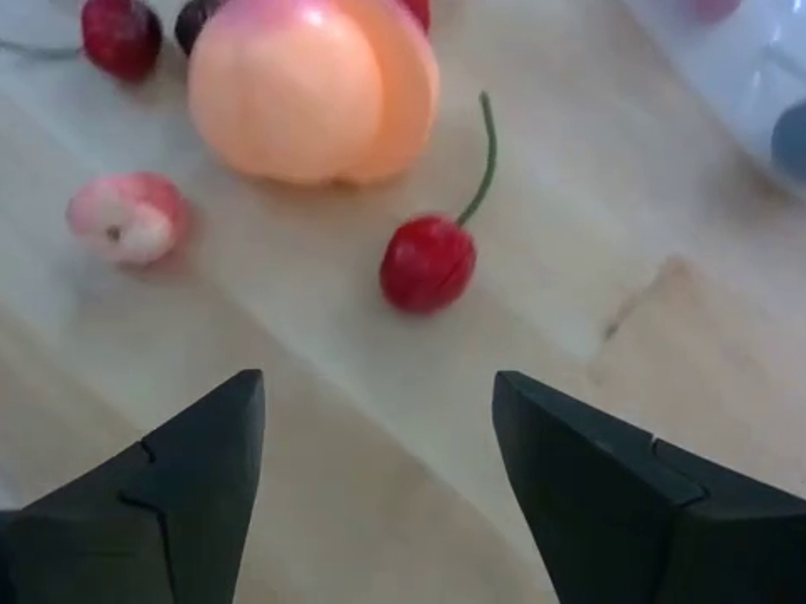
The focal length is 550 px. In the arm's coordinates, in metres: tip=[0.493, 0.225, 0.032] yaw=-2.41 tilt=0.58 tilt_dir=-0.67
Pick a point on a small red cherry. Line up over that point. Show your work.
Small red cherry: pixel (429, 262)
Spot straight below the gripper: (396, 402)
Error right in the image: about 0.009 m
Error up in the image: about 0.035 m
Image right, in the arm's axes = (cos(yaw), sin(yaw)) = (cos(-2.41), sin(-2.41)) = (-0.744, -0.668)
Image up, in the arm's axes = (-sin(yaw), cos(yaw)) = (0.668, -0.744)
Move = error right * image right + error up * image up = 0.009 * (-0.744, -0.668) + 0.035 * (0.668, -0.744) = (0.017, -0.032) m
New position = tip + move = (0.493, 0.225) + (0.017, -0.032) = (0.510, 0.193) m
Distance to move = sqrt(0.017^2 + (-0.032)^2) = 0.036 m
Lined up before the move (within 0.02 m)? 0.036 >= 0.02, so no
